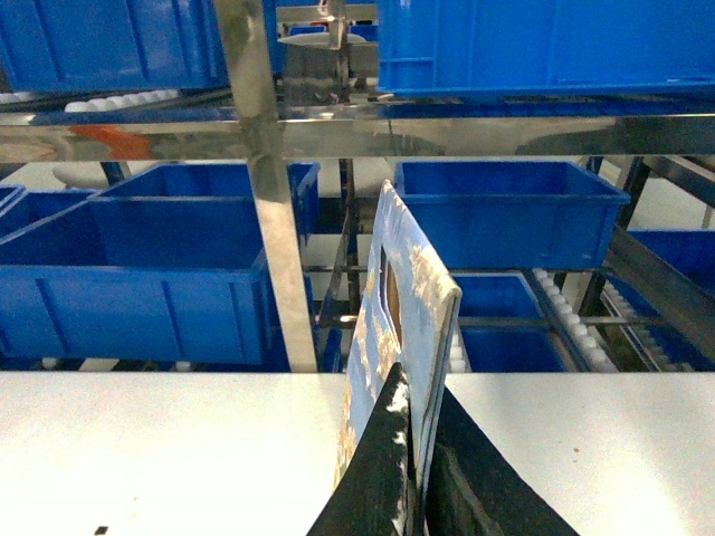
> What's the range from the camera to the white table at (168, 447) (millimeters)?
542
> Does the camera see the point at (353, 377) at a greater distance than the point at (596, 18)? (yes/no)
no
> From the camera's point of view, is the point at (390, 342) more than 53 mm away? (yes/no)
yes
> how far away is the point at (640, 44) from the camera in this shot
Use millimeters.
366
> Give an estimate of the distance between the point at (523, 496) and the point at (139, 361). Use millimeters.
766
> How far away from the viewer does the point at (523, 496) sit (millimeters)?
63
